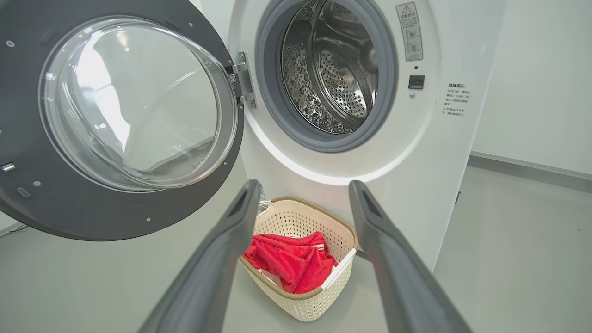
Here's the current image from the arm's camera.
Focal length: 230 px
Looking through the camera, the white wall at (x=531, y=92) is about 27 inches away.
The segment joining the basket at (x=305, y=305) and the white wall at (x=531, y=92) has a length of 37 inches.
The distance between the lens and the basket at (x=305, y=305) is 18 inches.
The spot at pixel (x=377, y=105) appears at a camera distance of 17 inches.
